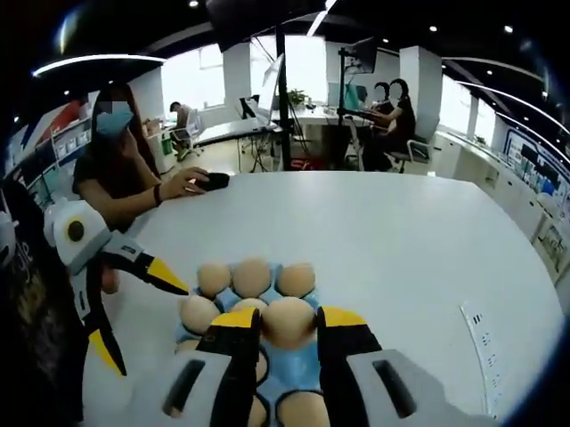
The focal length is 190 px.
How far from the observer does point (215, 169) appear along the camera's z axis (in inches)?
101.36

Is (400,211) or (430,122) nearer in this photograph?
(400,211)

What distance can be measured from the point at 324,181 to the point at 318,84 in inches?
162.57

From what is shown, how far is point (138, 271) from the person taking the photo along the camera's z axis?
5.52 inches

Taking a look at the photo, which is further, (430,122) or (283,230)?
(430,122)

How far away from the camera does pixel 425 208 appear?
0.370 metres

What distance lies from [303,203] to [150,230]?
0.336m

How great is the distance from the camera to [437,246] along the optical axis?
269 mm

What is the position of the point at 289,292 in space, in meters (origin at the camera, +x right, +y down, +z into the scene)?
(0.001, 0.075, 0.187)

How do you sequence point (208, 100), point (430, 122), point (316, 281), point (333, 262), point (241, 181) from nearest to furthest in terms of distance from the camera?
point (316, 281) < point (333, 262) < point (241, 181) < point (430, 122) < point (208, 100)

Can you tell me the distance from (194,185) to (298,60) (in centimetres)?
426.0

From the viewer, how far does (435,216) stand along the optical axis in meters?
0.344

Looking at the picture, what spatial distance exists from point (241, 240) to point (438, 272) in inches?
13.09

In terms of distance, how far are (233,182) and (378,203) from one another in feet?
1.181

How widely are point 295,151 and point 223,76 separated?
286.6cm

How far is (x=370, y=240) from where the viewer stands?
29.3 centimetres

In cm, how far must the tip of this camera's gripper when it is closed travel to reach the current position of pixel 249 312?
4.6

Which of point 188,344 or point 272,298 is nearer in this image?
point 188,344

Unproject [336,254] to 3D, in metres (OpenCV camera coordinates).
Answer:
(0.071, 0.051, 0.271)

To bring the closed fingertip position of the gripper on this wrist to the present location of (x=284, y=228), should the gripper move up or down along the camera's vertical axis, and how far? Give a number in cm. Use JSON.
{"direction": "up", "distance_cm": 4.2}

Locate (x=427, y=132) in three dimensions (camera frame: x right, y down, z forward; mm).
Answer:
(1490, -948, 1427)

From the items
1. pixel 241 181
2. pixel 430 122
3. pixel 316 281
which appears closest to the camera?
pixel 316 281

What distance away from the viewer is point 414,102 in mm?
2505

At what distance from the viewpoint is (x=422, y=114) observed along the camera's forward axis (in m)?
1.477

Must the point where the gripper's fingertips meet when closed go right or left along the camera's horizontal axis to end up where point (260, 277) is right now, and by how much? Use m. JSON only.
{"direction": "left", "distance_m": 0.041}

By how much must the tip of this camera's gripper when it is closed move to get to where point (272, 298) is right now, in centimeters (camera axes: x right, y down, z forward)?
(-2.8, 2.5, 5.3)

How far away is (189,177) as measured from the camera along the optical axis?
41.5 cm
